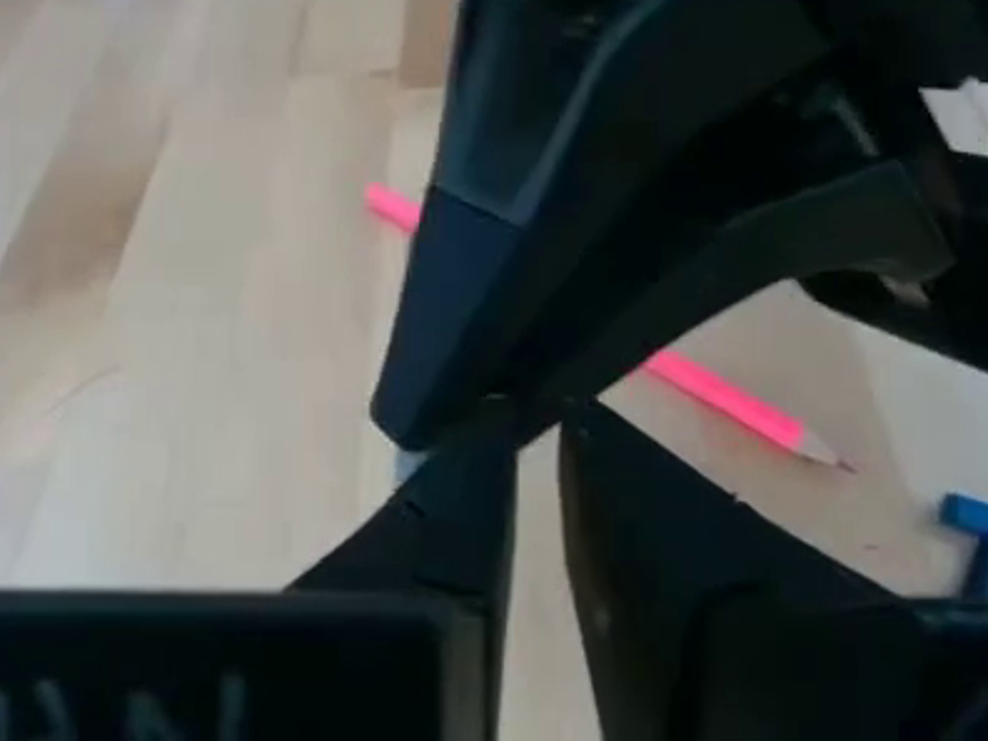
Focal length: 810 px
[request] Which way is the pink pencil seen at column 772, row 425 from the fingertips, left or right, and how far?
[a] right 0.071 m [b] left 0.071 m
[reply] a
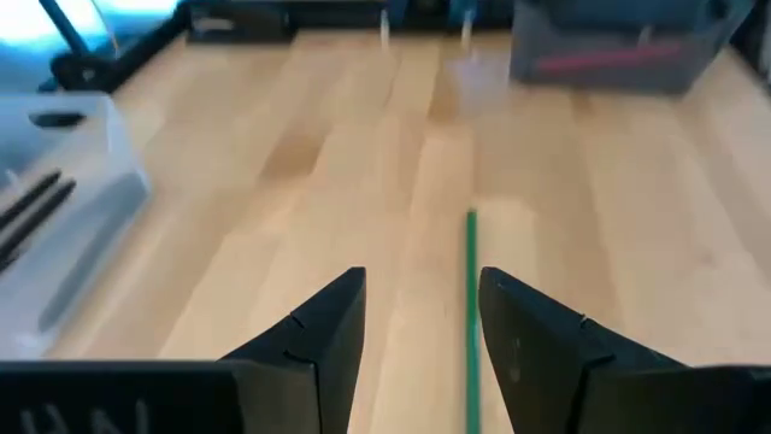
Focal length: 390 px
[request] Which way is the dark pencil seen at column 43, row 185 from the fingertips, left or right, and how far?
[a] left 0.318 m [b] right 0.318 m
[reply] a
